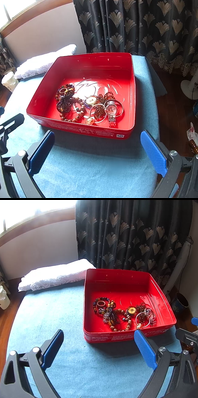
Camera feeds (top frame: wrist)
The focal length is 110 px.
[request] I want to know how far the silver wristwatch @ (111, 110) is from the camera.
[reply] About 9.6 inches.
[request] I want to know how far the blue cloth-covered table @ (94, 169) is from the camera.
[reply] About 7.1 inches.
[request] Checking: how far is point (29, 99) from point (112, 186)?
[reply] About 14.8 inches.
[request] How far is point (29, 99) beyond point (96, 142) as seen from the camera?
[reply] About 4.3 inches.
